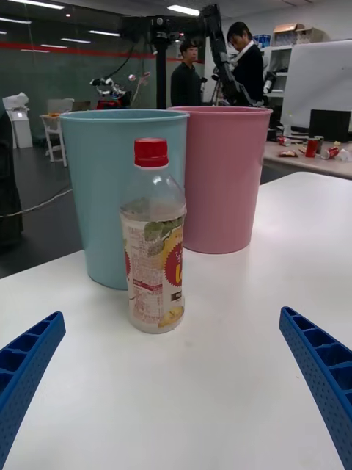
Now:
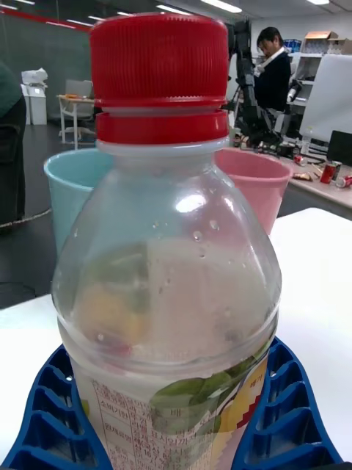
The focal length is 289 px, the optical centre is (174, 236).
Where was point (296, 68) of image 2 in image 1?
[269, 61]
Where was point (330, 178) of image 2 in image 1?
[314, 151]
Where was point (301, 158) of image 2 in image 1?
[285, 139]
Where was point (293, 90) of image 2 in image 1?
[269, 82]
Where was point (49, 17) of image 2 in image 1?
[23, 44]
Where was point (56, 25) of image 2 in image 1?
[31, 51]
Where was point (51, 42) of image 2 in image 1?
[28, 67]
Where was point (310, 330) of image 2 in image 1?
[309, 254]
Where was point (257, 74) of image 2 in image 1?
[232, 68]
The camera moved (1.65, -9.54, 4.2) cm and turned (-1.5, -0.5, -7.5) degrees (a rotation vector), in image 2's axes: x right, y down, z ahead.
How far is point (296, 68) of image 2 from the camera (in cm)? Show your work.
Same point in image 1: (269, 61)
Lens distortion: small
With the camera's turn undone = (269, 61) rotated by (1.5, 0.5, 7.5) degrees = (296, 64)
Shift in y = 64 - 68 = -4 px, too small to triangulate
Depth ≈ 654.7 cm
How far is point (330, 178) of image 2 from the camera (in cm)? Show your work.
Same point in image 1: (314, 151)
Lens distortion: small
With the camera's turn undone = (314, 151) rotated by (1.5, 0.5, 7.5) degrees = (329, 162)
Shift in y = 162 - 178 = -16 px
Pixels from centre = 162 - 236 = -74 px
Depth = (focal length × move down - pixels from centre × move ahead) / shift = (289 × (-9.54) - (-74) × 4.2) / (-16) = (-2757.06 - (-310.8)) / (-16) = -2446.26 / (-16) = 152.9 cm
